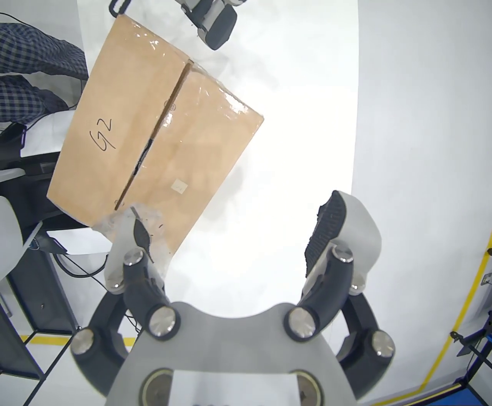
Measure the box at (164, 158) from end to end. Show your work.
Physical size ≈ 23.4 cm
Opposite edges: (79, 103), (215, 192)
Apparent size = √((215 − 79)² + (192 − 103)²) = 163 px
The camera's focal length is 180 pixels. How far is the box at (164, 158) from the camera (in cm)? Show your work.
Depth = focal length × physical size / apparent size = 180 × 23.4 / 163 = 25.8 cm
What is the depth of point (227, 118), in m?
0.257
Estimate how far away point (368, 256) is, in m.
0.070
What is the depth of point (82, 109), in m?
0.251
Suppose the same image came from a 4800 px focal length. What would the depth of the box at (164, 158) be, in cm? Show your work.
Depth = focal length × physical size / apparent size = 4800 × 23.4 / 163 = 689.1 cm
